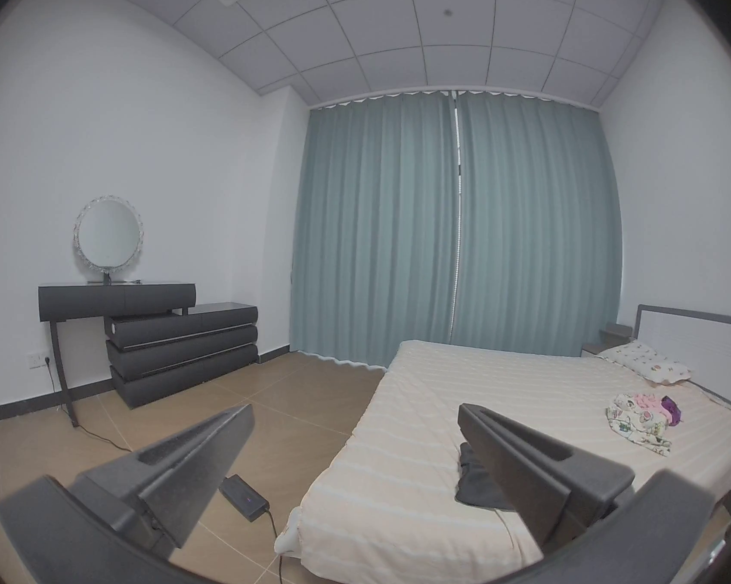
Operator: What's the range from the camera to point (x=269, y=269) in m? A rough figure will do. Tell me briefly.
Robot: Looks like 2.0 metres.
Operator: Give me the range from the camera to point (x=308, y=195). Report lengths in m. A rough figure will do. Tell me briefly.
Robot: 2.3 metres from the camera.
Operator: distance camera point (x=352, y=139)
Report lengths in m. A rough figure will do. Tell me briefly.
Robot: Depth: 2.1 metres.
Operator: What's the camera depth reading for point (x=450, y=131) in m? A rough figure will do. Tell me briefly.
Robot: Close to 1.8 metres.
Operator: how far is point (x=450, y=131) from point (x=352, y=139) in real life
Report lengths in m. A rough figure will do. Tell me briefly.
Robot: Estimated: 1.0 metres.
